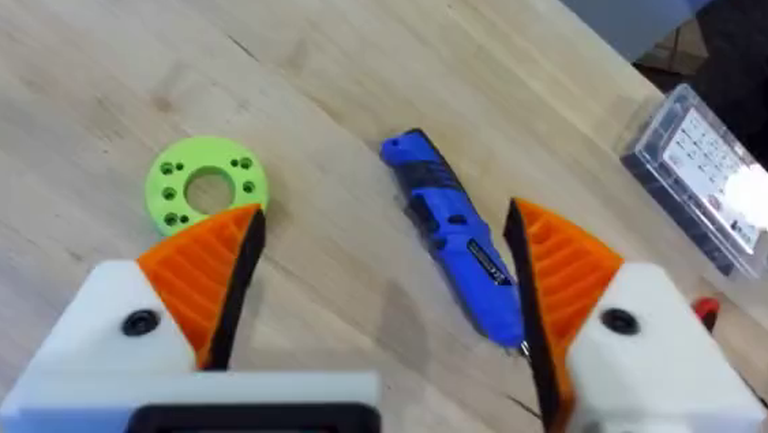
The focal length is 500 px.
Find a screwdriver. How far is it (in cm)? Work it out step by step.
Location: (457, 238)
Endpoints: (399, 135), (519, 345)
Span in pixels = sqrt((519 - 399)^2 + (345 - 135)^2) = 242 px
Physical span ≈ 20.3 cm
Depth = focal length * physical span / span in pixels = 500 * 20.3 / 242 = 41.9 cm
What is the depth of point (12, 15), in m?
0.38
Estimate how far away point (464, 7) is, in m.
0.54
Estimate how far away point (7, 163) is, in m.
0.35
